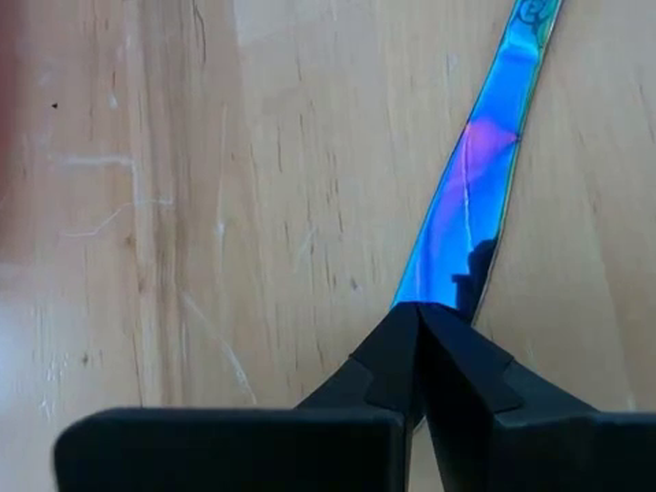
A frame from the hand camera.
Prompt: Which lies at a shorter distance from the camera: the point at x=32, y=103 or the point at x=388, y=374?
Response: point at x=388, y=374

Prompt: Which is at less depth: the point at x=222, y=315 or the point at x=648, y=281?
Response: point at x=648, y=281

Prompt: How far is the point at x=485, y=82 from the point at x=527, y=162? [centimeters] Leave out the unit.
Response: 2.2

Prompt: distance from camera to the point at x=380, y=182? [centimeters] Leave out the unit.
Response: 11.6

